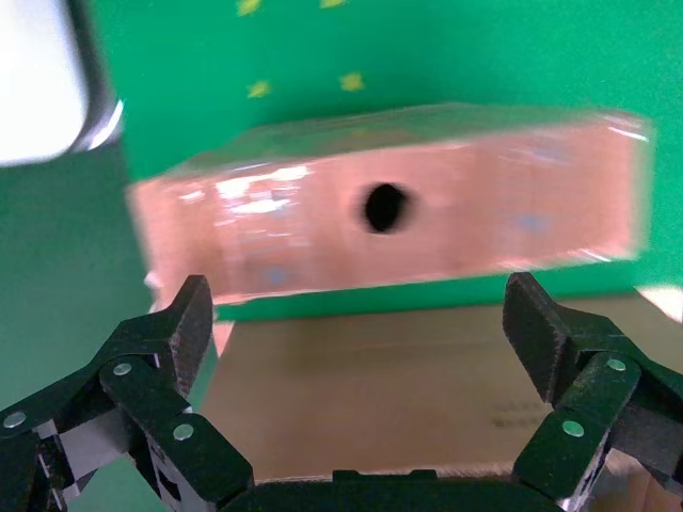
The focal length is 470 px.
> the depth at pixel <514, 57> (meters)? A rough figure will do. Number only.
0.35
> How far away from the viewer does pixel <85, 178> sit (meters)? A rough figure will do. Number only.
0.40
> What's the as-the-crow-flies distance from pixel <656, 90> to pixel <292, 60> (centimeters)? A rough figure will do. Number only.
28
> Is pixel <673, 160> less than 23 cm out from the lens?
no
